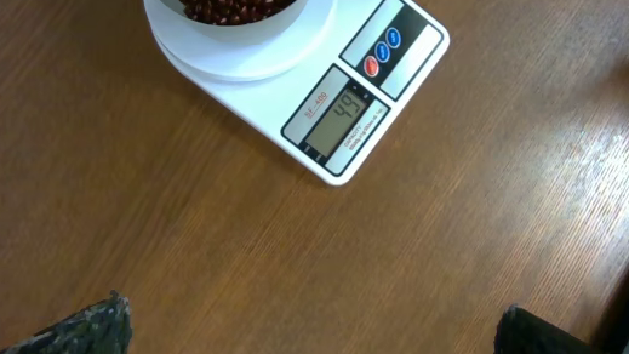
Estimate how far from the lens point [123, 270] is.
About 298 millimeters from the camera.
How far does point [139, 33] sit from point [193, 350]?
Just about 257 millimeters.
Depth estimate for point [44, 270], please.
Point [44, 270] sits about 299 millimeters away.
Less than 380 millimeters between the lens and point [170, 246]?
Yes
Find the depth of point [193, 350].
I'd say 289 millimeters.
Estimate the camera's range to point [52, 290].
It's 297 millimeters away.
